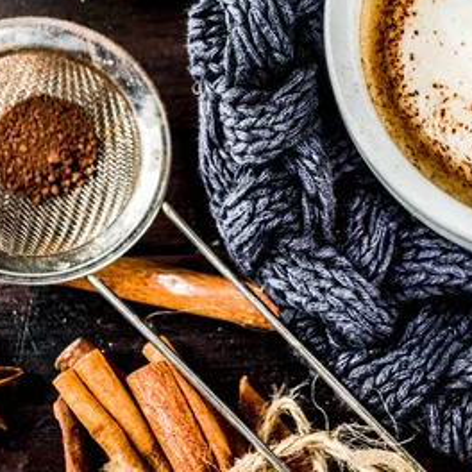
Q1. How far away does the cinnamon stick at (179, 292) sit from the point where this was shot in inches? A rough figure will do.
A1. 19 inches

